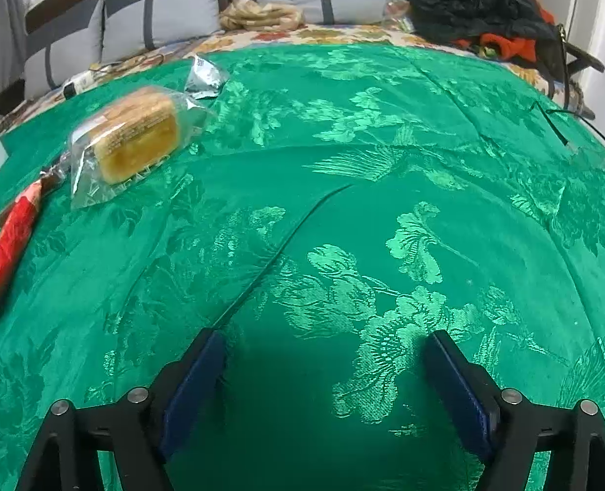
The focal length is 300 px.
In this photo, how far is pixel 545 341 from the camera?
105 mm

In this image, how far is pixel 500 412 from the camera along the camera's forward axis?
0.058m

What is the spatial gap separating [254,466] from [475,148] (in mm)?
255

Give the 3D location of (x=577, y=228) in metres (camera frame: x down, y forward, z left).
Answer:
(-0.014, 0.148, -0.196)

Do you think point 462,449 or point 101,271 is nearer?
point 462,449

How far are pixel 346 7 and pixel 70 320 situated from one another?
125.7 centimetres

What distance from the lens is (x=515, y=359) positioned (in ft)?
0.339

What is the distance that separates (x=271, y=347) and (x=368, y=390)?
43mm

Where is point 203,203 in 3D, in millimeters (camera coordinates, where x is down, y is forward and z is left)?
(-26, 176, 61)

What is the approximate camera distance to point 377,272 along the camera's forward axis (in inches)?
5.47

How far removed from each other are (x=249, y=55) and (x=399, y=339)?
45.4cm

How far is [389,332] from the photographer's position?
0.120m

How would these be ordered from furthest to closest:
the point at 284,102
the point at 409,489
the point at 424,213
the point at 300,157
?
the point at 284,102 > the point at 300,157 > the point at 424,213 > the point at 409,489

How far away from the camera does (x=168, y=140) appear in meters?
0.205

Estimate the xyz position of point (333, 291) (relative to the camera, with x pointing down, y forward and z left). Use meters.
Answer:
(0.021, 0.134, -0.014)

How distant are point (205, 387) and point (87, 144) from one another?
0.602ft

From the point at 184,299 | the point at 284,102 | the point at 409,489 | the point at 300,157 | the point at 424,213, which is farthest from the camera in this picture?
the point at 284,102

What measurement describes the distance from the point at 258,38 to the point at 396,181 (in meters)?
0.913

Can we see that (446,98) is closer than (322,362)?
No

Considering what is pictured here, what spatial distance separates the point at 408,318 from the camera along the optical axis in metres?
0.123

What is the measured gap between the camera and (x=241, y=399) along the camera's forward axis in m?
0.106

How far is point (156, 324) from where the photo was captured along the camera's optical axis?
0.127m
